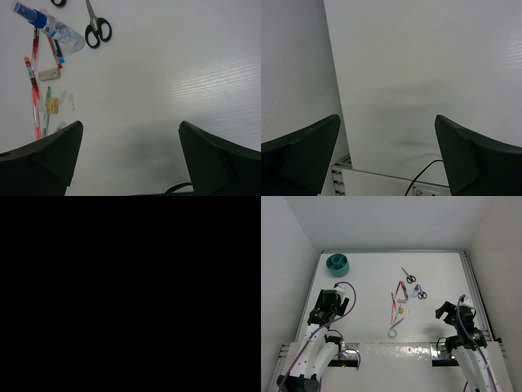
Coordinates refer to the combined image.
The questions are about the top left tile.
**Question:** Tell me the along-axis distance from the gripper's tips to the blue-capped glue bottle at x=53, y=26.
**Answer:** 17.4 cm.

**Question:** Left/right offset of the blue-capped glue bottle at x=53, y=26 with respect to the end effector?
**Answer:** 12.3 cm left.

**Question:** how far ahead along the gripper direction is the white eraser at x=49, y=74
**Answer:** 18.6 cm.

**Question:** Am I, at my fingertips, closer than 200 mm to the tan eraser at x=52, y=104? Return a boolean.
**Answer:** False

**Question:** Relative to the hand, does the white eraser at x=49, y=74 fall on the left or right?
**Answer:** Left.

